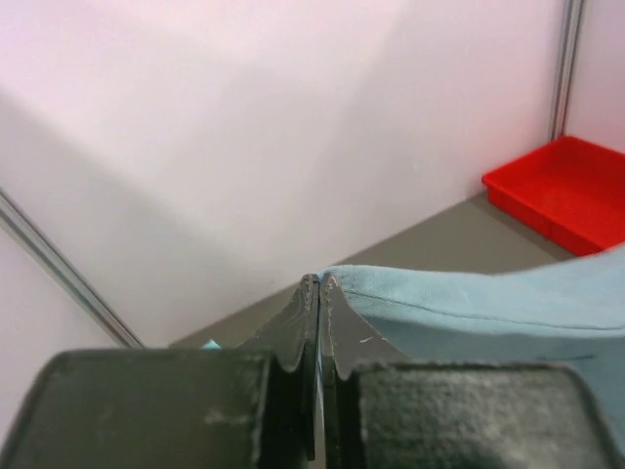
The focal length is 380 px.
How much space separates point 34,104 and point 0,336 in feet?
1.14

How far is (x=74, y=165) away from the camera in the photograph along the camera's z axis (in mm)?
649

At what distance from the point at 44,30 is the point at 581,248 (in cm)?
101.8

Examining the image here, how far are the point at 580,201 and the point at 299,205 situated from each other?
0.69 m

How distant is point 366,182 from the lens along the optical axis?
89.4 centimetres

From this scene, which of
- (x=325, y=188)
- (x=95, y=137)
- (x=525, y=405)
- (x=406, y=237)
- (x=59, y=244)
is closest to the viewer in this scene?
(x=525, y=405)

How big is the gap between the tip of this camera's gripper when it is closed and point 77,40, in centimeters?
63.3

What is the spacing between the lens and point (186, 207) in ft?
2.50

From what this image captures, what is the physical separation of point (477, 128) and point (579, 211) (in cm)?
31.1

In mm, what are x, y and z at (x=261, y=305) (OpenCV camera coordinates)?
(-139, 173, 942)

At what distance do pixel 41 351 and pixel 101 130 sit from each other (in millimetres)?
365

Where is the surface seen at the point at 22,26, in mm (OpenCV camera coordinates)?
(-416, -294, 535)

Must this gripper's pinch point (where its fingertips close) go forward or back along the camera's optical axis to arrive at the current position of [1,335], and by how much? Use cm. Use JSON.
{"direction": "forward", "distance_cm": 36.9}

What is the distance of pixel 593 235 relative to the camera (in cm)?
83.3

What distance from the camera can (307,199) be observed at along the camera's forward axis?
858mm

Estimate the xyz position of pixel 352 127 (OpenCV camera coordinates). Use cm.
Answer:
(7.3, -22.9, 81.1)

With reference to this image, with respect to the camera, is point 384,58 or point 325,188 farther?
point 325,188

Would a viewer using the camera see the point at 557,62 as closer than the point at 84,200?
No

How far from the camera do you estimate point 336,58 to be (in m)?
0.72

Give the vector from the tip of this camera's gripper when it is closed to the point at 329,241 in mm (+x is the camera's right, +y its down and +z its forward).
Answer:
(29, -3, 793)

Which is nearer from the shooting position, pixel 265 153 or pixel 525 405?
pixel 525 405

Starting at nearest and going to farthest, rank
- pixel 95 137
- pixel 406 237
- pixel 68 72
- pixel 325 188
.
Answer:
pixel 68 72
pixel 95 137
pixel 325 188
pixel 406 237

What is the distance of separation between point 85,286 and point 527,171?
109.6 centimetres

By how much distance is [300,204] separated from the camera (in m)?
0.86

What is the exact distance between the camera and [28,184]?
2.090ft

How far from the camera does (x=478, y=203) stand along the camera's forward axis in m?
1.02

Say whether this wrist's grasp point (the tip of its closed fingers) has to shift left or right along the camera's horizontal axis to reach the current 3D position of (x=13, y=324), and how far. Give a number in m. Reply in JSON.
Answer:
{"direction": "left", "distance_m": 0.442}
